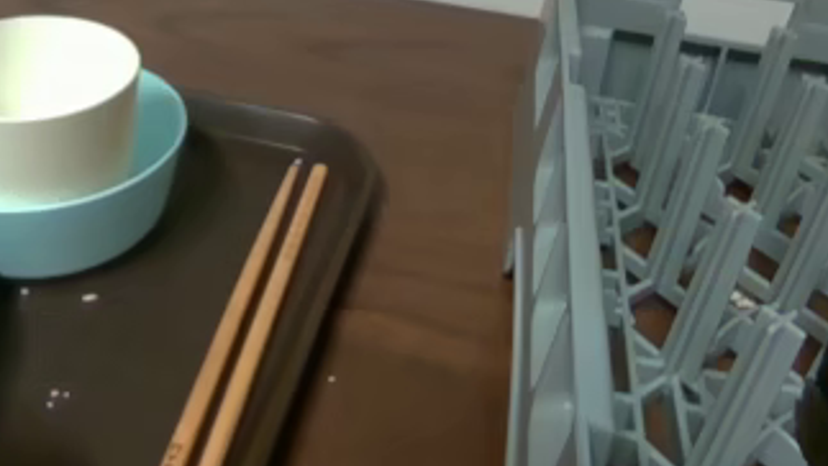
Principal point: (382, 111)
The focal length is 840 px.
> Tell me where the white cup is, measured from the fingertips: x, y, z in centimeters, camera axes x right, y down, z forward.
(-14.1, -4.7, 23.4)
